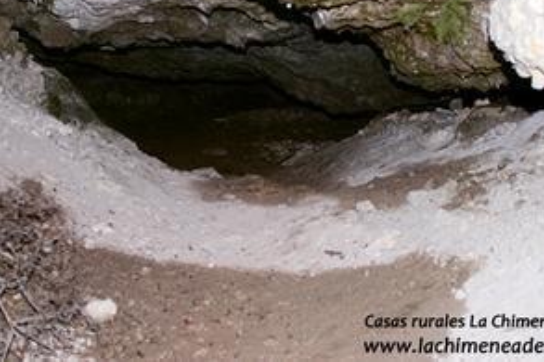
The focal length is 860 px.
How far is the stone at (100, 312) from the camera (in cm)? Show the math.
Edges: (81, 310), (118, 310)
Real size ≈ 12.5 cm
Size in the image = 118 − 81 = 37 px
Depth = focal length × real size ÷ size in the image = 860 × 12.5 ÷ 37 = 290.5 cm
